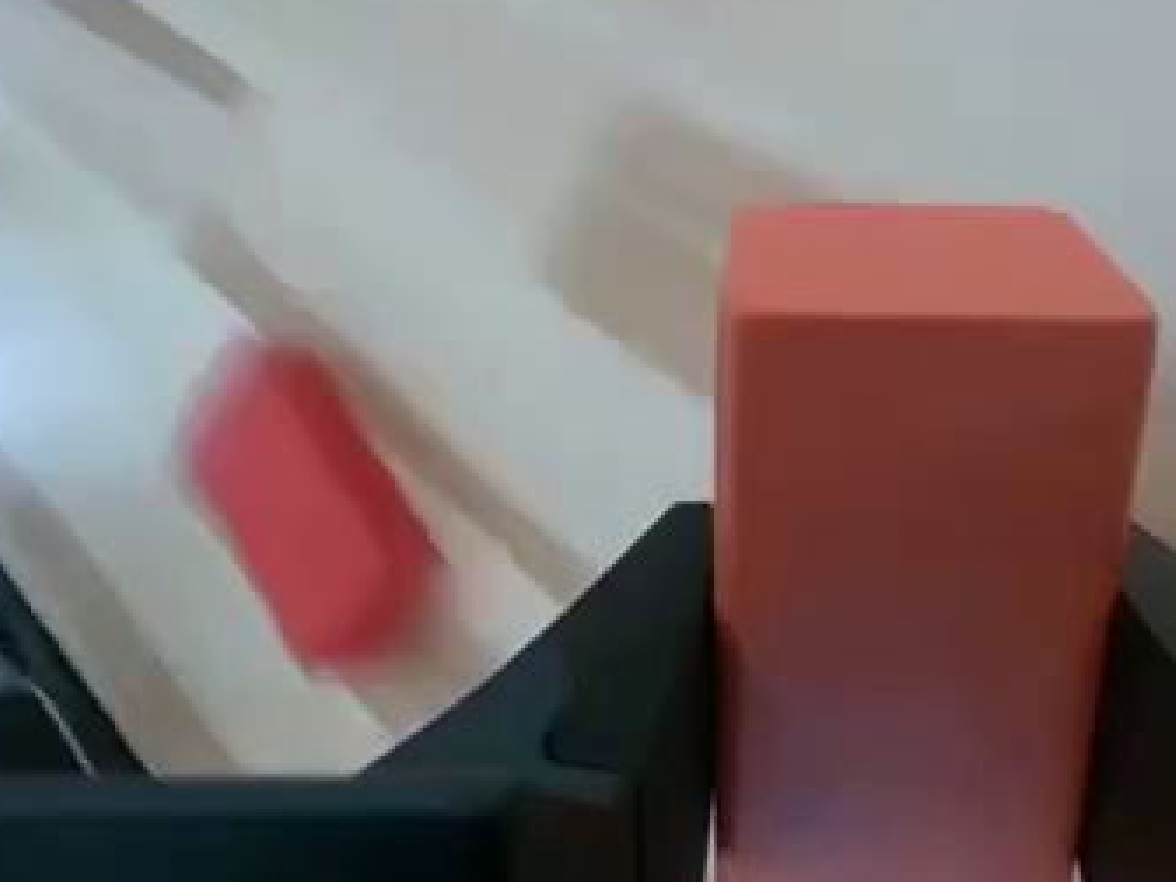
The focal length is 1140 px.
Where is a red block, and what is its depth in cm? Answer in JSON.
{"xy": [292, 477], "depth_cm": 20.1}
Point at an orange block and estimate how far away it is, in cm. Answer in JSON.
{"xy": [936, 337], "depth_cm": 7.2}
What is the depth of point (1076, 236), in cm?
8.9
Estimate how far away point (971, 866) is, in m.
0.09
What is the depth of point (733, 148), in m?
0.17
